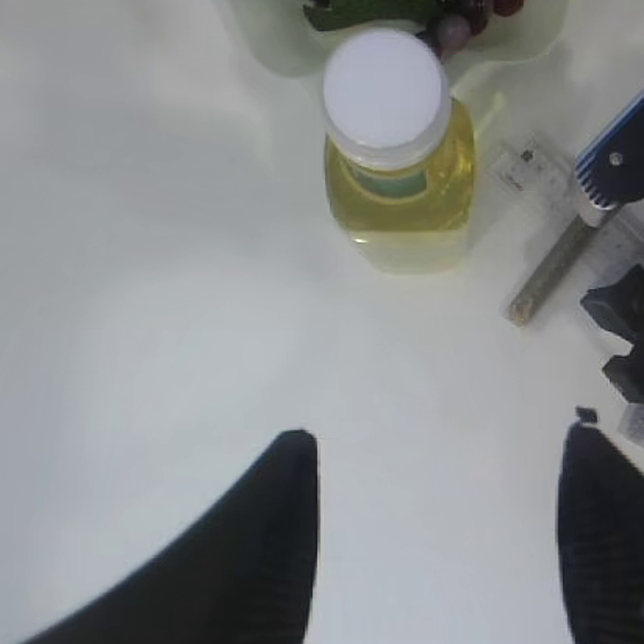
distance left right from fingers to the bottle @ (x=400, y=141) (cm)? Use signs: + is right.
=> -1.0
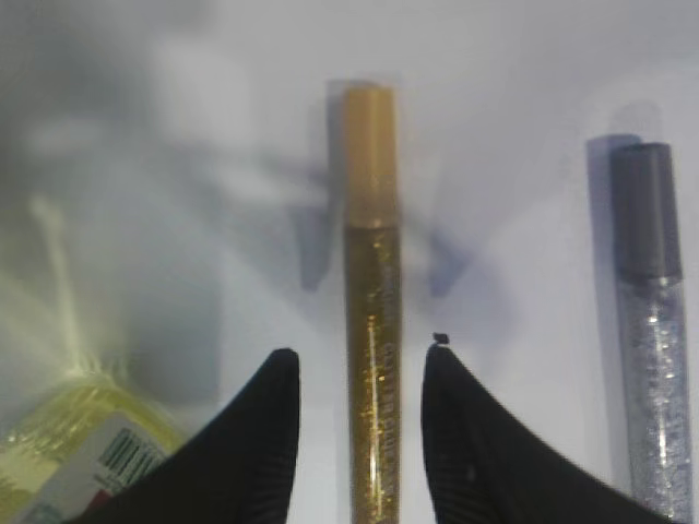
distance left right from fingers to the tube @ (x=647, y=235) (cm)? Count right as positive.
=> 6.7
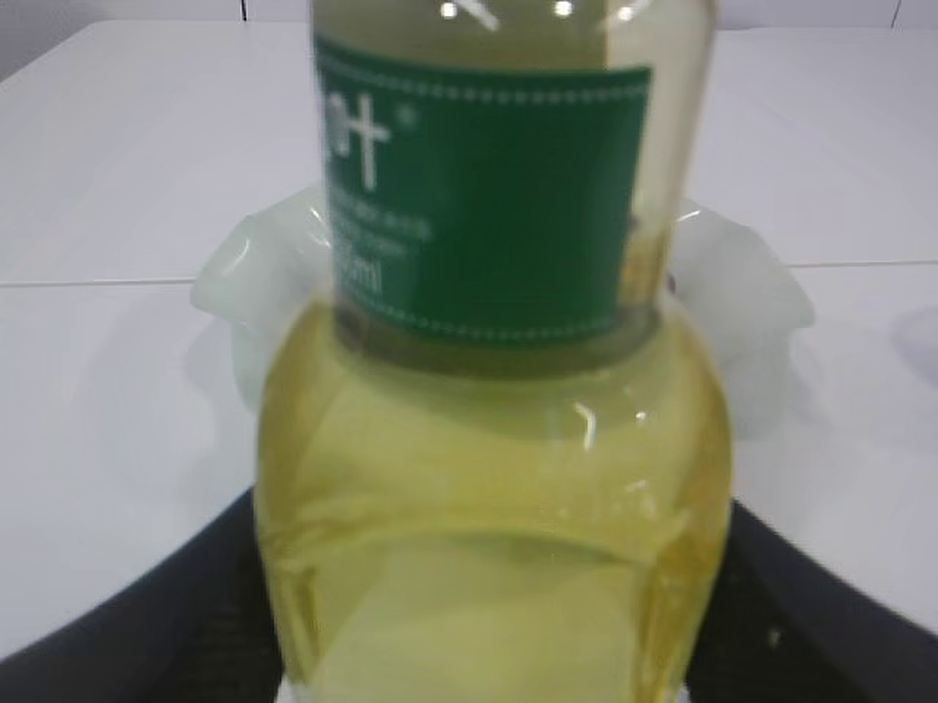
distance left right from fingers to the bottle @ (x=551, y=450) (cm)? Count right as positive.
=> 2.4
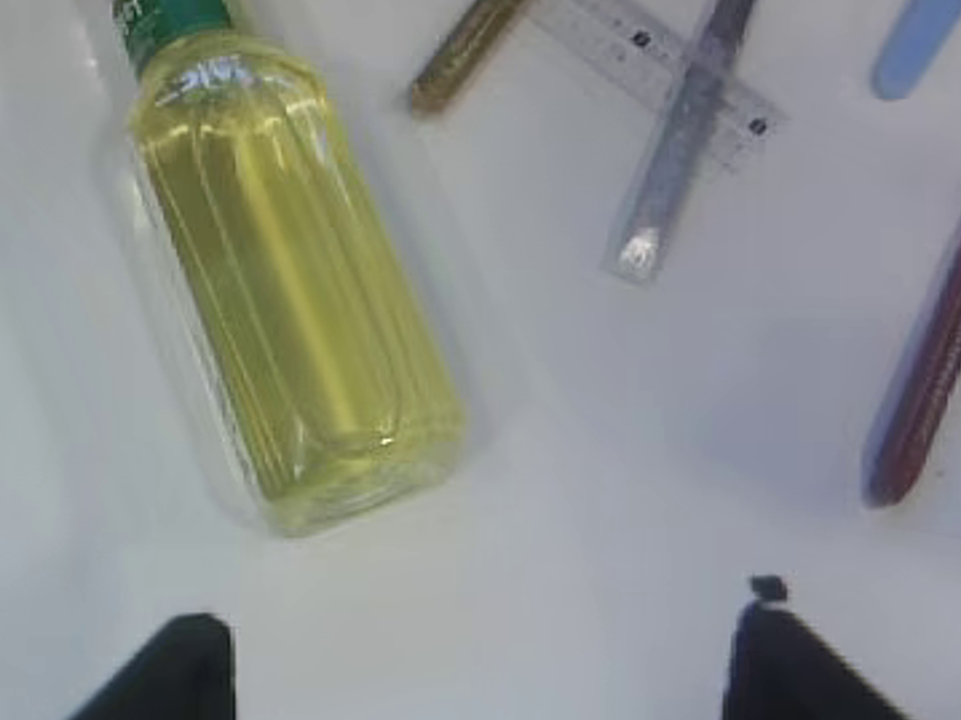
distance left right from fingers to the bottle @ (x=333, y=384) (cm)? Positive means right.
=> -3.7
